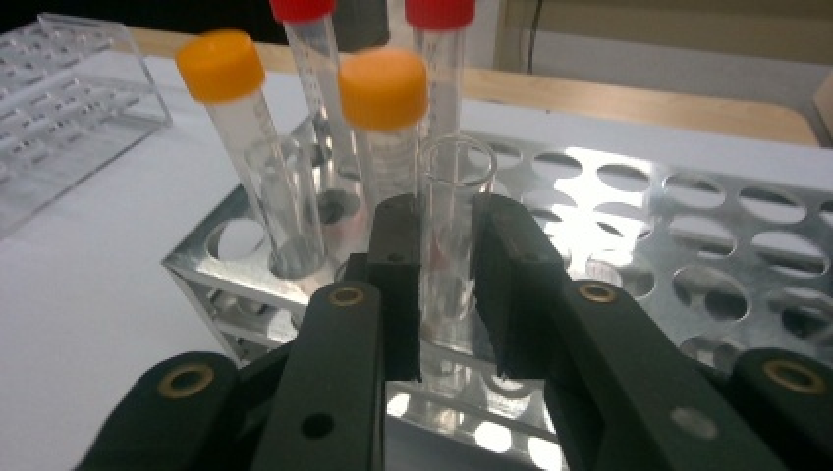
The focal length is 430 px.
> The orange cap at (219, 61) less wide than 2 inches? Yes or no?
yes
